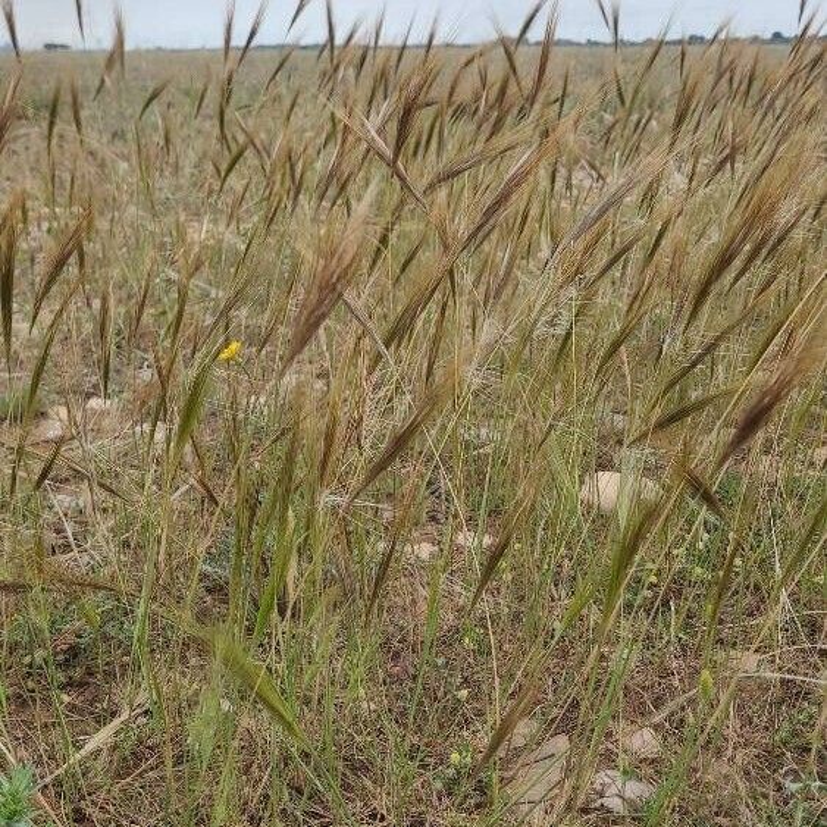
In the real scene, the spot at pixel (674, 680) and the small stone at pixel (611, 491) are separated by 0.31 m, point to point.
Behind the spot at pixel (21, 694), at a greater camera distance, sits the small stone at pixel (611, 491), by 0.24 m.
In camera coordinates, the spot at pixel (674, 680) has a depth of 1.53 m.
Going straight from the spot at pixel (663, 672) to the spot at pixel (450, 677) covers 0.24 m.
Judging by eye, the spot at pixel (663, 672) is 1.55 m from the camera.
From where the picture was taken, the spot at pixel (450, 677) is about 1.53 m away.
